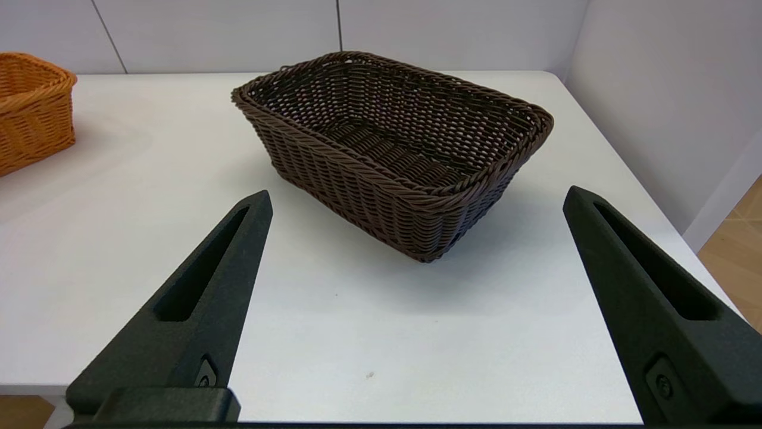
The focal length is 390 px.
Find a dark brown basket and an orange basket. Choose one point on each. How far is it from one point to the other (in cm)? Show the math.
Dark brown basket: at (393, 149), depth: about 53.7 cm
Orange basket: at (33, 107), depth: about 51.3 cm
Offset across the image: about 48.7 cm
Depth offset = 53.7 - 51.3 = 2.4 cm
Total distance = sqrt(offset across the image^2 + depth offset^2) = sqrt(48.7^2 + 2.4^2) = 48.8 cm
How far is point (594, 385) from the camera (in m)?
0.301
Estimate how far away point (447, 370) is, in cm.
31.2
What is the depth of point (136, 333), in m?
0.073
